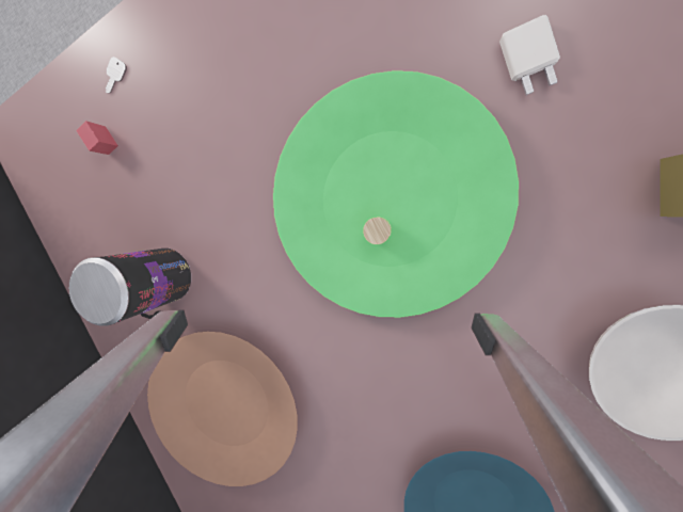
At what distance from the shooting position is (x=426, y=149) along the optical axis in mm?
356

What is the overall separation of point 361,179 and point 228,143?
17.5 cm

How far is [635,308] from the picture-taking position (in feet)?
1.110

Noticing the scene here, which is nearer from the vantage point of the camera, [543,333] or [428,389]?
[543,333]

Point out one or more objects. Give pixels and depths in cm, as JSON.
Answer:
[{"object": "can", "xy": [128, 284], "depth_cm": 34.0}, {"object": "plug", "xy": [530, 51], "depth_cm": 31.6}, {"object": "plate", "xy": [403, 178], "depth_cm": 36.5}, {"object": "block", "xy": [96, 138], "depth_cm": 41.1}, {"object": "cylinder", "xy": [377, 230], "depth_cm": 35.6}, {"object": "bowl", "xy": [642, 372], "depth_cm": 34.1}]

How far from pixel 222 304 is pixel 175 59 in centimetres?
31.7

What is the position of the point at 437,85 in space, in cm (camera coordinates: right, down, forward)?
(9.8, -17.4, 33.2)

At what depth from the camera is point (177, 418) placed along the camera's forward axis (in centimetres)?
46.4

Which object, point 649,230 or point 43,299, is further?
point 43,299

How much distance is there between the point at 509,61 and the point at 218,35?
331 mm

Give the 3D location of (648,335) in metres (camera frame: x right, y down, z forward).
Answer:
(0.317, 0.082, 0.335)

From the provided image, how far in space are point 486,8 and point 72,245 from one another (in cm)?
60.9

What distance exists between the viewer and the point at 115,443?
482mm

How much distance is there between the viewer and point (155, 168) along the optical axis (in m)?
0.431

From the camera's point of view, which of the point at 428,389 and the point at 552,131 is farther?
the point at 428,389

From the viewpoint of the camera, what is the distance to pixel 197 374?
0.455 m

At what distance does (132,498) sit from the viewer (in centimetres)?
47.1

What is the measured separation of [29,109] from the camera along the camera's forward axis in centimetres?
46.0
